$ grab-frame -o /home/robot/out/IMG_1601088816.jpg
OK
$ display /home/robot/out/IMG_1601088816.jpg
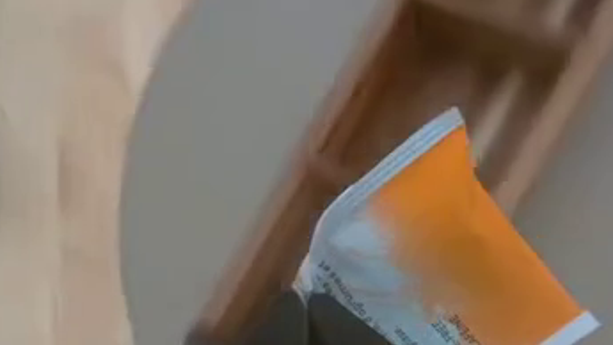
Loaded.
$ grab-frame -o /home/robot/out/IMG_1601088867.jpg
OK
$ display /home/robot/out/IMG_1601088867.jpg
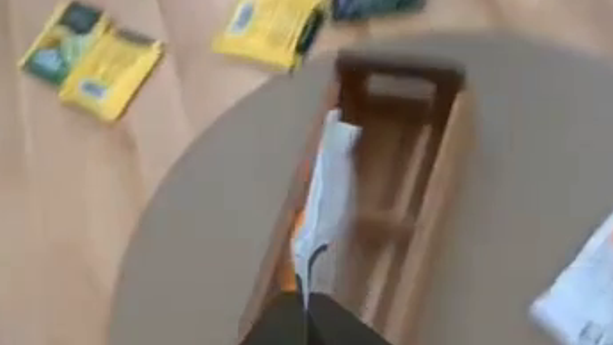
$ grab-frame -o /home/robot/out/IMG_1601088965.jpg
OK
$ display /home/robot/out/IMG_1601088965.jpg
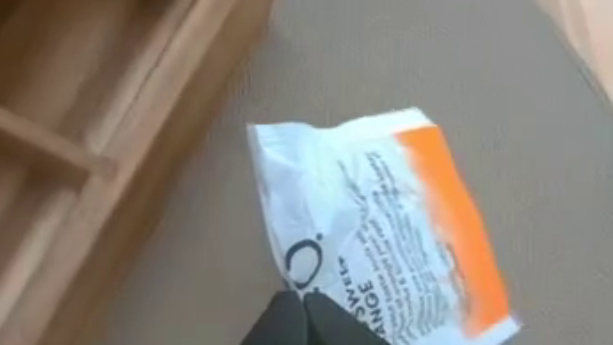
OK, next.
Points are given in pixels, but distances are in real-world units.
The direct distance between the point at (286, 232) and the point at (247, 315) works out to two inches.
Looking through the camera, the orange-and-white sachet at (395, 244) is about five inches away.
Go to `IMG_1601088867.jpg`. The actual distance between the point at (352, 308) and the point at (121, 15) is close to thirteen inches.
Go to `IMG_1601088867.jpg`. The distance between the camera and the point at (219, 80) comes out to seventeen inches.
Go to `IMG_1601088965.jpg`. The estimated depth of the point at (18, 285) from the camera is six inches.
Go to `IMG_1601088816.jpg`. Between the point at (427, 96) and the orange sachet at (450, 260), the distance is six inches.
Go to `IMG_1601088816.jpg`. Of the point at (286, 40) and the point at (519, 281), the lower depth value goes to the point at (519, 281).
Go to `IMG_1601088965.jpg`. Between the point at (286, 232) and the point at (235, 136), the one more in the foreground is the point at (286, 232).
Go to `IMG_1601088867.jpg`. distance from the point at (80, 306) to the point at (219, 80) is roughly seven inches
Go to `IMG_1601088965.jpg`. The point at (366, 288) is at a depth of five inches.
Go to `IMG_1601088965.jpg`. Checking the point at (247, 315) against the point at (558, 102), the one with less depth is the point at (247, 315).
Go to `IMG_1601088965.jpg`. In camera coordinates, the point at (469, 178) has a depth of eight inches.
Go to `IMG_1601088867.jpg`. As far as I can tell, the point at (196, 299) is fourteen inches from the camera.
